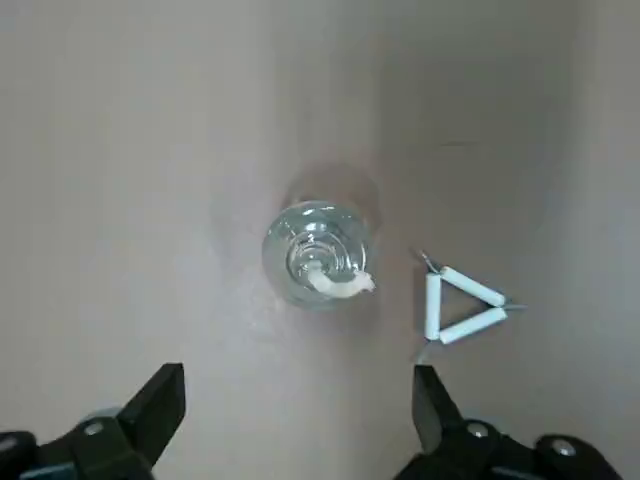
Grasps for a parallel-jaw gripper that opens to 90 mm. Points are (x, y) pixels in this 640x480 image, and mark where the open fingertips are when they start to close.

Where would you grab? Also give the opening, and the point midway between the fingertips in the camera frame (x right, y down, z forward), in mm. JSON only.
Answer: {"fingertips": [[286, 285], [393, 254]], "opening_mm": 82, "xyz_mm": [13, 18, 288]}

